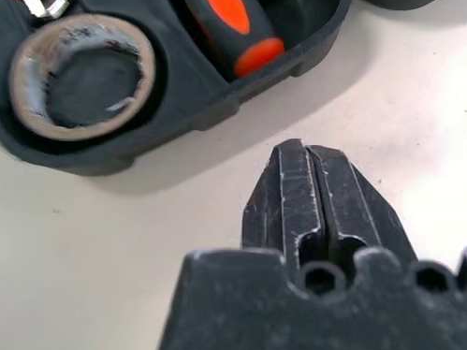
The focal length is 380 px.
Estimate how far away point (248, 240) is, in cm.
6.5
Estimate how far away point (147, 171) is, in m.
0.148
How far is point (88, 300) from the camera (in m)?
0.133
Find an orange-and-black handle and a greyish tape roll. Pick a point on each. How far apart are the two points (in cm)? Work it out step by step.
Orange-and-black handle: at (226, 8), depth ≈ 14.6 cm
Greyish tape roll: at (41, 56), depth ≈ 13.9 cm
Offset in the image plane ≈ 7.1 cm
Depth offset = 14.6 - 13.9 = 0.7 cm
Straight-line distance = √(offset in the image plane² + depth offset²) = √(7.1² + 0.7²) = 7.1 cm
